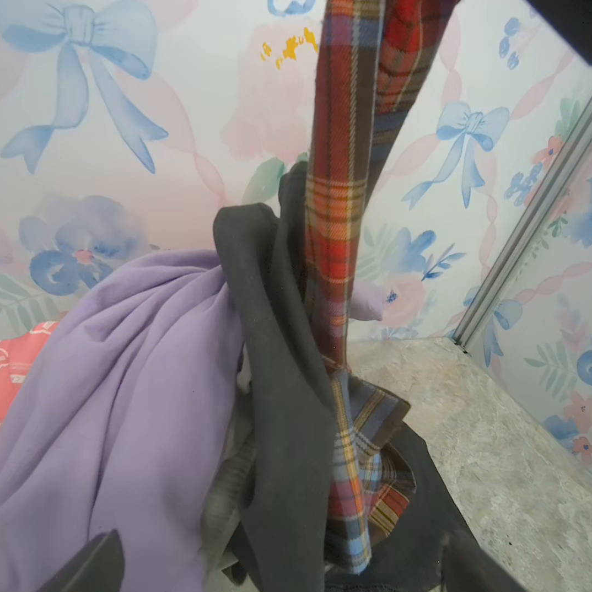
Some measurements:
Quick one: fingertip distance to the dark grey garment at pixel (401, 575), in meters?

about 0.381 metres

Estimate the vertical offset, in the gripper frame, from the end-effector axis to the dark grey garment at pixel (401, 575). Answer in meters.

0.304 metres down

